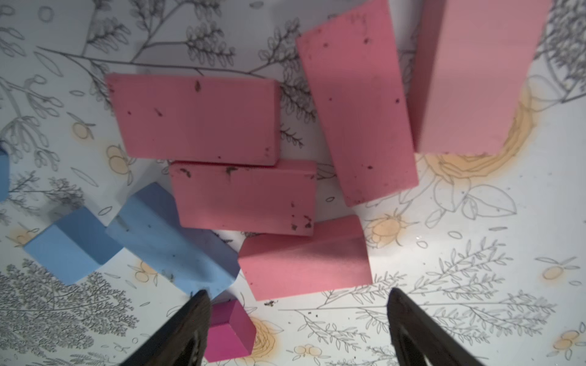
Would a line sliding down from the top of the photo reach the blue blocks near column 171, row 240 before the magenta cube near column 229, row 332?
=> Yes
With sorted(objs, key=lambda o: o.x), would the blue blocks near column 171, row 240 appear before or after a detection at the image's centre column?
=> Before
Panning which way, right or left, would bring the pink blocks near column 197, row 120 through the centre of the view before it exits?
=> Left
